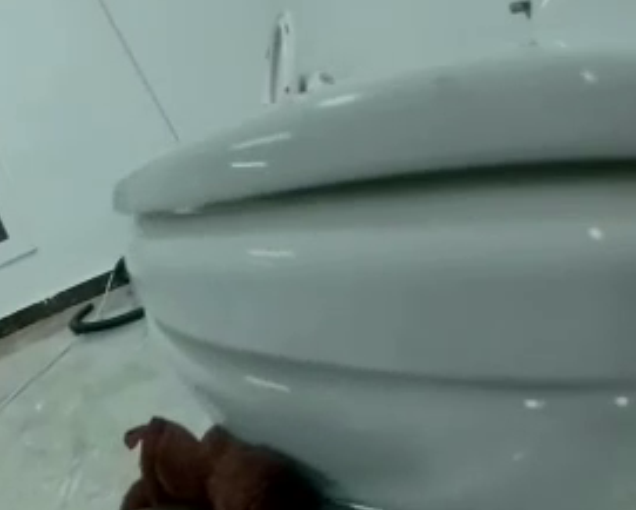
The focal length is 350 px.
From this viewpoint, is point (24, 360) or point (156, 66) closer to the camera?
point (24, 360)

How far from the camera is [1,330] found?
4.200 feet

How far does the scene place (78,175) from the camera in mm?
1397

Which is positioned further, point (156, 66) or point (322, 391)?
point (156, 66)

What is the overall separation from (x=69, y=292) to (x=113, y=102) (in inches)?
35.67

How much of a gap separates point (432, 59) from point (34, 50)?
5.230ft

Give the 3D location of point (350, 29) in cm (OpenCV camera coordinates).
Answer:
(13.6, -81.4, 123.7)

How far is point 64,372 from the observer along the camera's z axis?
873 millimetres

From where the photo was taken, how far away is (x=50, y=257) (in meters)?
1.381

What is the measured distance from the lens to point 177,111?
5.035ft

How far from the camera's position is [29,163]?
128.9 centimetres

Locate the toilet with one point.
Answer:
(526, 283)

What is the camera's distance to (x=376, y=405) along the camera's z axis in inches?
3.35

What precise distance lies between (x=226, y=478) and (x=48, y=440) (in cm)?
84.7

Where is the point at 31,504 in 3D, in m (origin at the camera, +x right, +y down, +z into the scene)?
(-0.532, 0.453, 0.429)

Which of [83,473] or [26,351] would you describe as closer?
[83,473]

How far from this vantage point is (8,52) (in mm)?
1165

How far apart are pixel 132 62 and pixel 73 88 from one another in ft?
0.932
